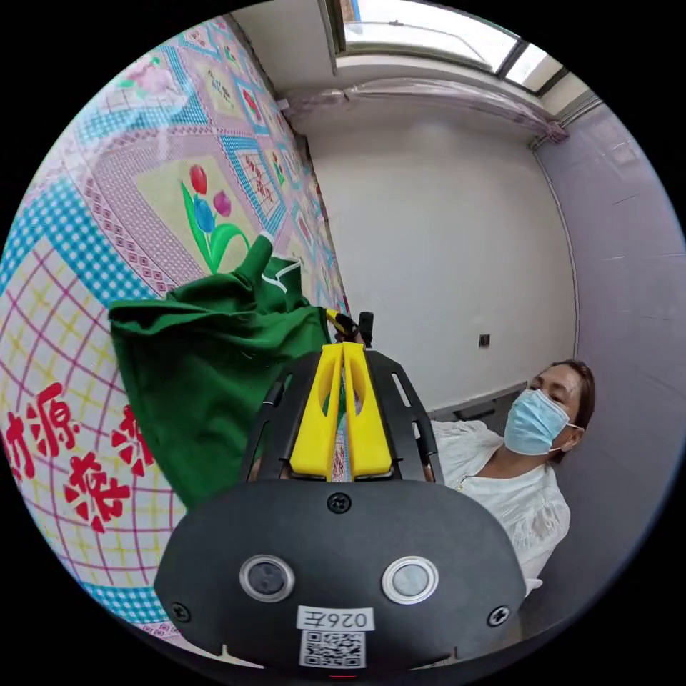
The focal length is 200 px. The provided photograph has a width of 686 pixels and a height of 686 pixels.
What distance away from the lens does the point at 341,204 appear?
122.6 cm

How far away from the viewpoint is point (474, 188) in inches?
41.64

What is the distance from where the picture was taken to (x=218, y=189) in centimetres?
19.5

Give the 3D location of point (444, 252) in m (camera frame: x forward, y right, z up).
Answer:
(1.248, 0.715, 0.695)

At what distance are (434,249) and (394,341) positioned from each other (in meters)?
0.740

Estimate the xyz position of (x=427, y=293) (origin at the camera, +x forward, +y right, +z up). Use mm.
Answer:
(1347, 592, 402)

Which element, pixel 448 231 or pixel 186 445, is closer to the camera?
pixel 186 445

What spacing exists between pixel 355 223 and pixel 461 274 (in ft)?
2.819

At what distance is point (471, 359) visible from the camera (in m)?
1.453

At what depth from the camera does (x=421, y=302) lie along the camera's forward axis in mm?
1373

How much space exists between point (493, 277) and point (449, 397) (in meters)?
1.055

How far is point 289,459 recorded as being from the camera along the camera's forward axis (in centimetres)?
6.4

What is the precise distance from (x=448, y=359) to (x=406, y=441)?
1614mm

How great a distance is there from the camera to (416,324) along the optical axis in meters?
1.423

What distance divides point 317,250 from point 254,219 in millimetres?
620

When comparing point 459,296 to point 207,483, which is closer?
point 207,483

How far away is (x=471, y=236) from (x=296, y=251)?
1.374 metres

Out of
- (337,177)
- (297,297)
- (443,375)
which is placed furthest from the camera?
(443,375)

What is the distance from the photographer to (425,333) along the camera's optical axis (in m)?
1.434

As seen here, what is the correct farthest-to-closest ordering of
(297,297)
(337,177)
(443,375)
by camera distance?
(443,375), (337,177), (297,297)

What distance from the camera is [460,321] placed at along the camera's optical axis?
1.378 metres

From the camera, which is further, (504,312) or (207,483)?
(504,312)

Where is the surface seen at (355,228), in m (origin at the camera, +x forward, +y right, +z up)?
(1.270, 0.070, 0.852)
